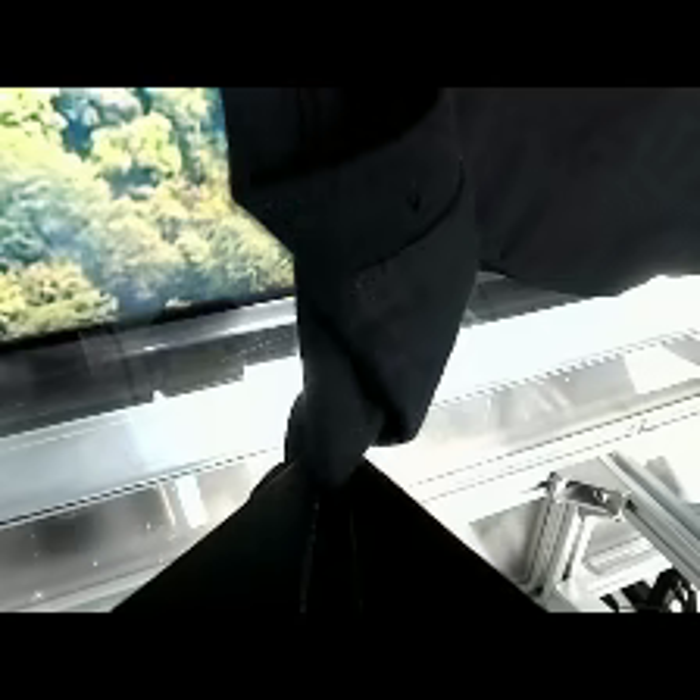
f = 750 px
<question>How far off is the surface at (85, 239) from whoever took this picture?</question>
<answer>24.4 cm</answer>
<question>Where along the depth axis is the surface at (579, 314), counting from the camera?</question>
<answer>35.6 cm</answer>
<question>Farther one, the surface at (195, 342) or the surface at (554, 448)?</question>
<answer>the surface at (554, 448)</answer>
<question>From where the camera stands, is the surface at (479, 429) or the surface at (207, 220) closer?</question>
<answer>the surface at (207, 220)</answer>
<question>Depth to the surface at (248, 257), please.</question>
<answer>27.0 cm</answer>
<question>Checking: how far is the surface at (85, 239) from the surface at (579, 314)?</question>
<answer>22.8 cm</answer>
